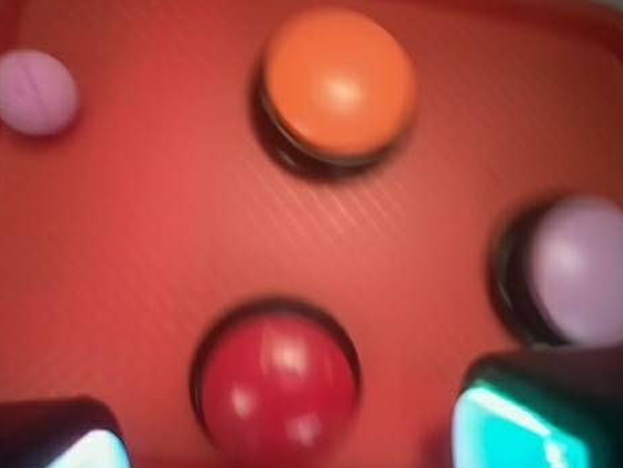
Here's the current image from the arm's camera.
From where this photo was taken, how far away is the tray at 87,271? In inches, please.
about 8.9 in
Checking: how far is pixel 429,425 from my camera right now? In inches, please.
about 9.3 in
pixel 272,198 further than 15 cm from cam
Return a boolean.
true
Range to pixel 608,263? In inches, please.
about 9.1 in
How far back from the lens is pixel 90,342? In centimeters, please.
about 22.1 cm
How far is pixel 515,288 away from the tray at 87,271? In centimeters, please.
about 22.6 cm
